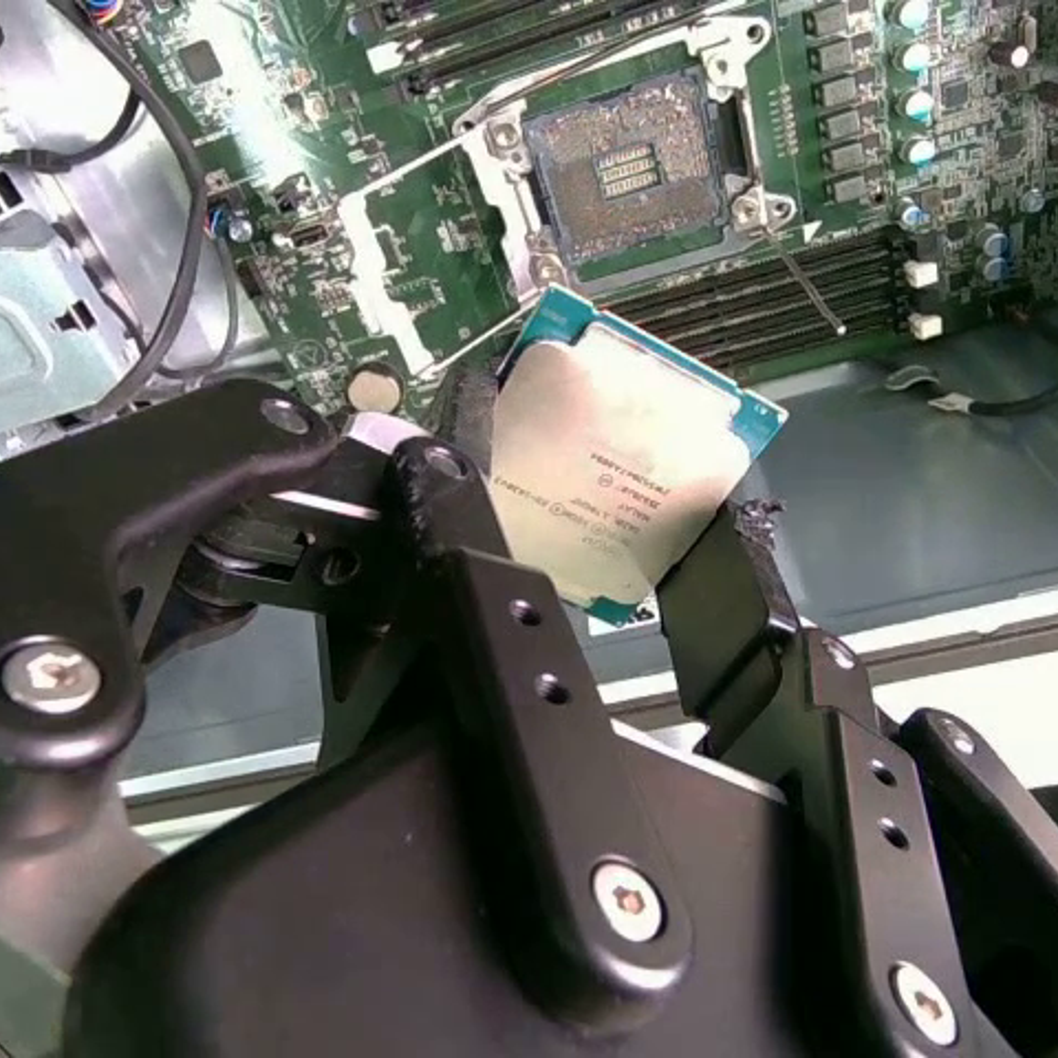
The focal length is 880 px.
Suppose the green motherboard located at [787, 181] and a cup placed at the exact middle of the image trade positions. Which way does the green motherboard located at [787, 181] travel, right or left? Left
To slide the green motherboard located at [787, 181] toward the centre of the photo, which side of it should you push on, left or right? Right
